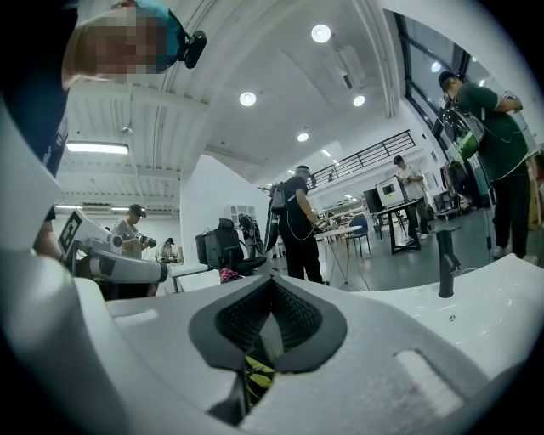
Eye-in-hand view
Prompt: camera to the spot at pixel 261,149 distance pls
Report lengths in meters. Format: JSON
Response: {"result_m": 6.43}

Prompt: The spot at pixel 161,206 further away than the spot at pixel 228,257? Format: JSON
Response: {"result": true}

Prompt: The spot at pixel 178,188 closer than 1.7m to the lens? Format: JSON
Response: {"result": false}

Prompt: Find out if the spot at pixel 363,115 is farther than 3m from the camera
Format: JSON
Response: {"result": true}

